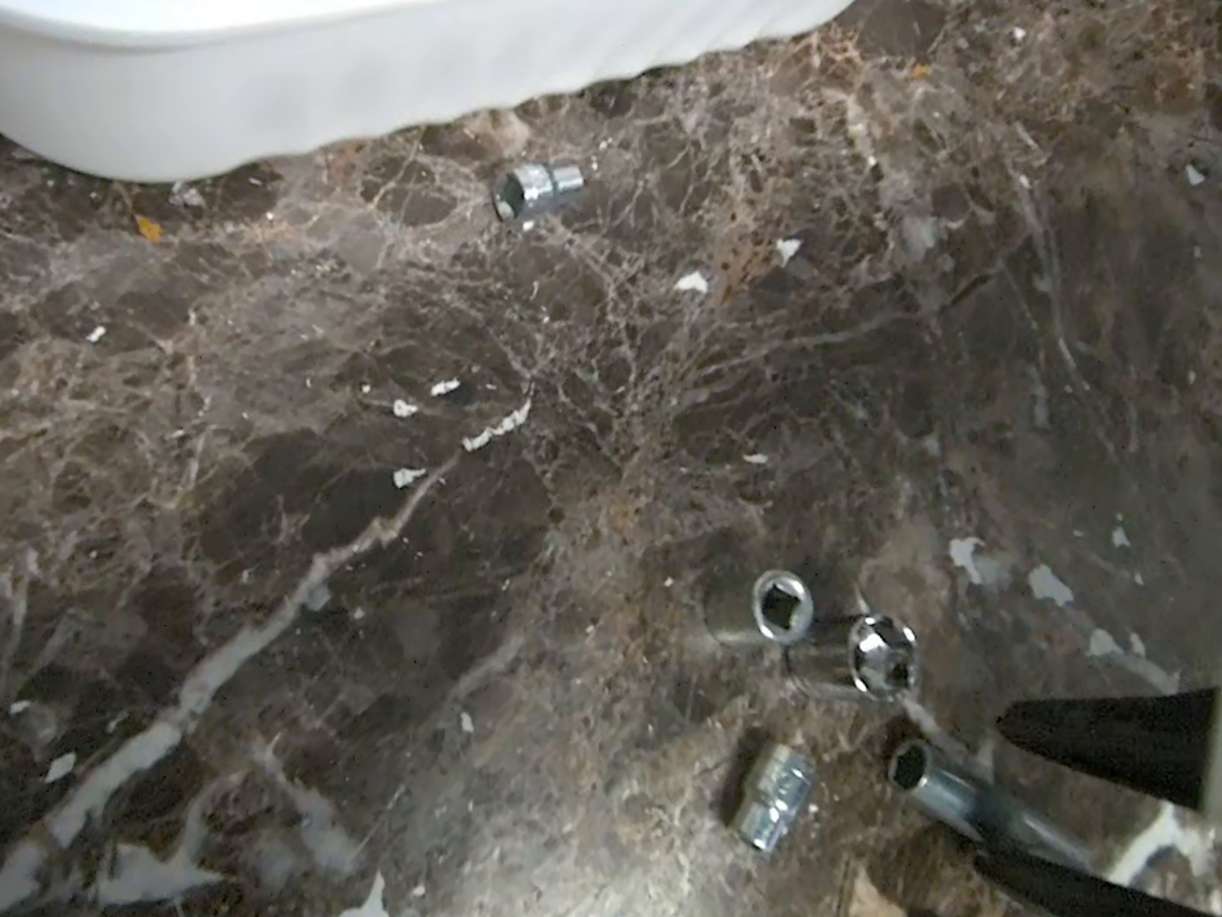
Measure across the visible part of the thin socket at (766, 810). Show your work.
Actual size ≈ 2.0 cm
Edges: (750, 844), (797, 750)
Size in the image = √((797 - 750)² + (844 - 750)²) = 105 px
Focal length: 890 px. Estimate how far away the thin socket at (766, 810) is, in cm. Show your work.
Distance from the camera = focal length × actual size / size in the image = 890 × 2.0 / 105 = 17.0 cm
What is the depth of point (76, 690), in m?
0.15
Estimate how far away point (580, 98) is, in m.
0.20
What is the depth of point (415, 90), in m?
0.16
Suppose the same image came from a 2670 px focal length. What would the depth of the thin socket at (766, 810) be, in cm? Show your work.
Distance from the camera = focal length × actual size / size in the image = 2670 × 2.0 / 105 = 50.9 cm
